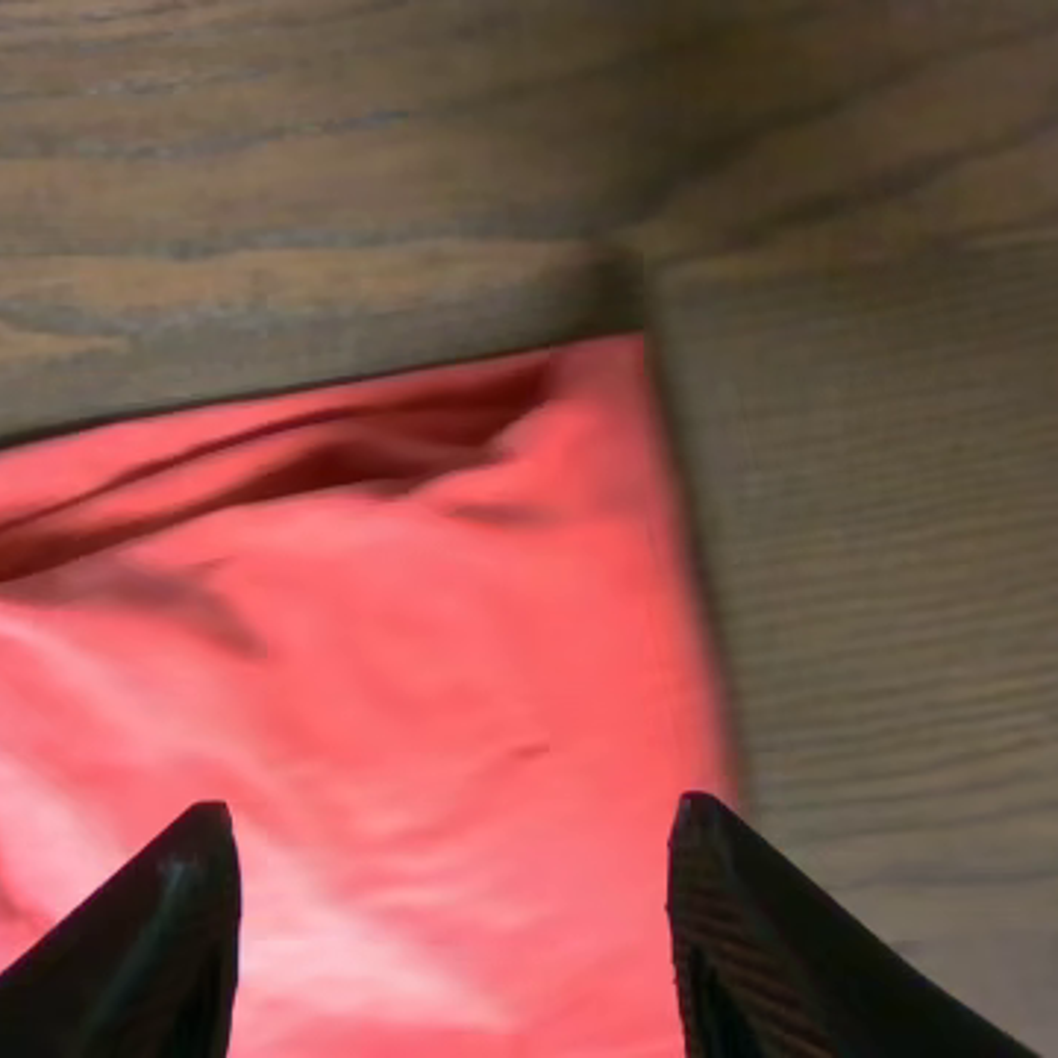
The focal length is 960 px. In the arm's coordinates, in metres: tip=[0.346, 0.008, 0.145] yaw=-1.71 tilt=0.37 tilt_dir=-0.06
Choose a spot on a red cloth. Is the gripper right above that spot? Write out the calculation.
Red cloth: at (310, 606)
Where the gripper would land: (467, 633)
Error right in the image ~ -0.039 m
Error up in the image ~ 0.007 m
Image right, in the arm's axes = (cos(yaw), sin(yaw)) = (cos(-1.71), sin(-1.71)) = (-0.139, -0.990)
Image up, in the arm's axes = (-sin(yaw), cos(yaw)) = (0.990, -0.139)
Move = error right * image right + error up * image up = -0.039 * (-0.139, -0.990) + 0.007 * (0.990, -0.139) = (0.012, 0.038) m
Goal = tip + move = (0.346, 0.008) + (0.012, 0.038) = (0.358, 0.046) m
Length of the move = sqrt(0.012**2 + 0.038**2) = 0.040 m
Lined up (within 0.02 m)? 0.040 >= 0.02, so no
